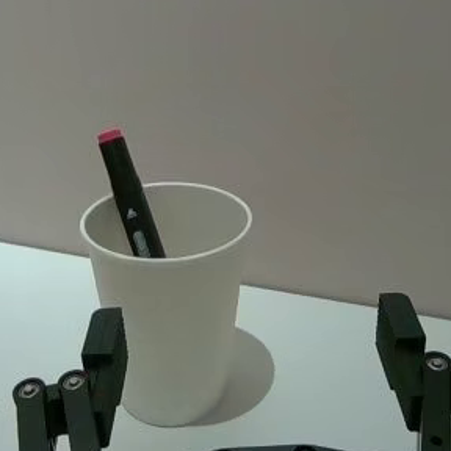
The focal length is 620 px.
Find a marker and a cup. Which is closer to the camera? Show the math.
Marker: pixel (126, 185), depth ≈ 33.4 cm
Cup: pixel (179, 298), depth ≈ 28.9 cm
Depths: 28.9 < 33.4
Closer to the camera: cup
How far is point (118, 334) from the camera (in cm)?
15.5
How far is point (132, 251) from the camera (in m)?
0.337
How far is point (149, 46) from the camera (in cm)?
41.6
